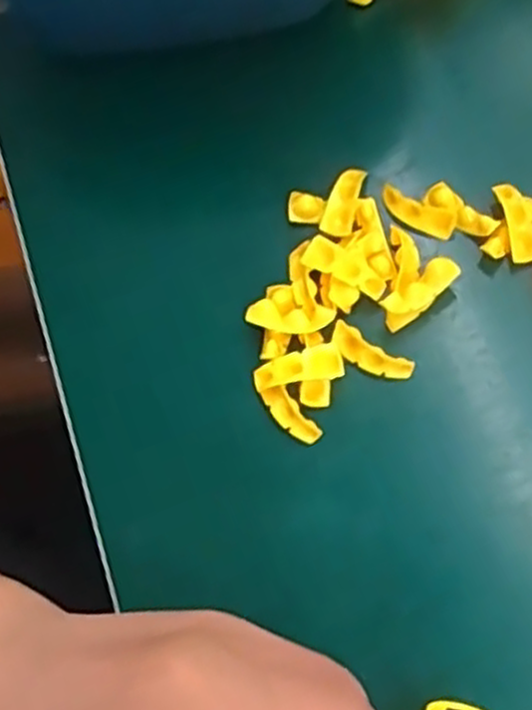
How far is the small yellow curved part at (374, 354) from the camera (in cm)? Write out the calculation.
Endpoints: (333, 332), (409, 377)
Actual size ~ 3.0 cm
Apparent size = sqrt((409 - 333)**2 + (377 - 332)**2) = 88 px
Focal length ~ 780 px
Distance from the camera = focal length * actual size / apparent size = 780 * 3.0 / 88 = 26.6 cm
